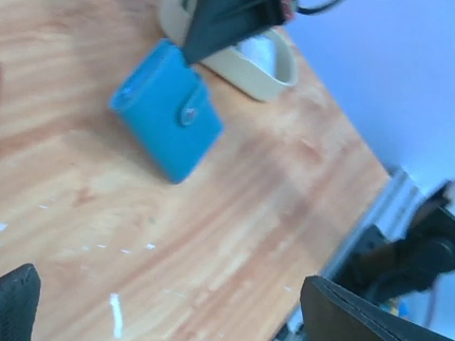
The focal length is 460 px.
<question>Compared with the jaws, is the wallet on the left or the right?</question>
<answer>left</answer>
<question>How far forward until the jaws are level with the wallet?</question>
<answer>8.9 inches</answer>
